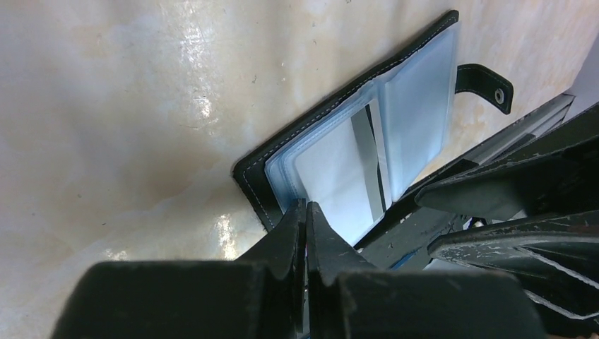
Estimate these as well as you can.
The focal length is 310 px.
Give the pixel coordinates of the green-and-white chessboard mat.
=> I can't tell, because I don't see any green-and-white chessboard mat.
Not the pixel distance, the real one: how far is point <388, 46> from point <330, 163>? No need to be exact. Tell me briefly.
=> 66 mm or so.
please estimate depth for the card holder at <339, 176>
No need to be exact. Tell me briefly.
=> It's about 158 mm away.
